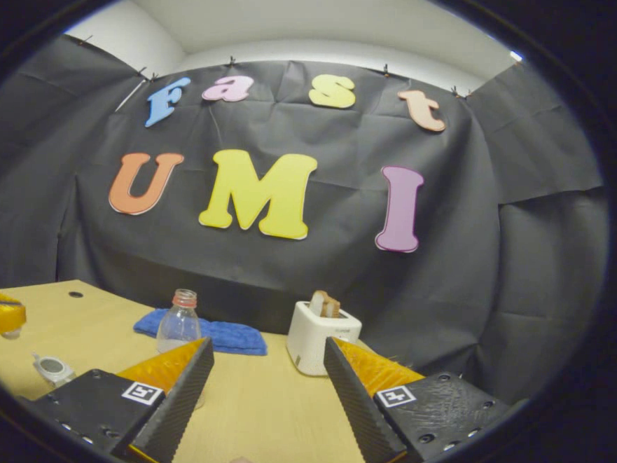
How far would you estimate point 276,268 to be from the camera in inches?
26.40

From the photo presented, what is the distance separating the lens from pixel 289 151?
73.2 centimetres

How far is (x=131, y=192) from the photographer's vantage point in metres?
0.675

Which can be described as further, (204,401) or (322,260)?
(322,260)

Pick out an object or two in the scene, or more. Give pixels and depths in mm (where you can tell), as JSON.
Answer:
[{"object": "teapot", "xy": [50, 368]}, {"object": "toaster", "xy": [322, 335]}, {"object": "bottle", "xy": [178, 323], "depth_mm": 225}]

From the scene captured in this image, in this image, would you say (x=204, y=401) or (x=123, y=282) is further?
(x=123, y=282)

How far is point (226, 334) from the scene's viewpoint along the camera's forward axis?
1.782 ft

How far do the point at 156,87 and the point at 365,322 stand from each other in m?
1.691

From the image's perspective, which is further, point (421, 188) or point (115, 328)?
point (421, 188)

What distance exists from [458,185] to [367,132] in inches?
15.60

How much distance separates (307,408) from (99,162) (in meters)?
1.321

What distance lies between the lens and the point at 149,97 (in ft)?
2.612

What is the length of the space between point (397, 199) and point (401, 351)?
1.878ft

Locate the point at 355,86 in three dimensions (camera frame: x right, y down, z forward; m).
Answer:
(0.239, -0.724, 0.778)

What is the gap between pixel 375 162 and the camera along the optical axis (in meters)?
0.714

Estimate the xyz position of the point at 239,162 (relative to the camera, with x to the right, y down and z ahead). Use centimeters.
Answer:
(-23.3, -27.4, 72.0)

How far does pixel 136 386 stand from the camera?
0.048 meters

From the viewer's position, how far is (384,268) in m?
0.674
